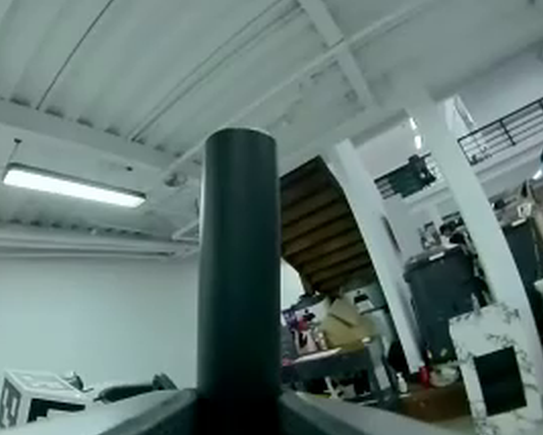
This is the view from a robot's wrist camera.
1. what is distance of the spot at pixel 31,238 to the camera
2.29 meters.
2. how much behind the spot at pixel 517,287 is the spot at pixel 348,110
by 0.84 meters
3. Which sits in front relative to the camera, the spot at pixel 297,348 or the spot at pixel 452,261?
The spot at pixel 452,261 is nearer.
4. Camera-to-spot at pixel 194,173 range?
2.85 meters.
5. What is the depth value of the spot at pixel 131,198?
2.42 meters from the camera.
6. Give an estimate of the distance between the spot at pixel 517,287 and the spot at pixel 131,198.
~3.09 meters
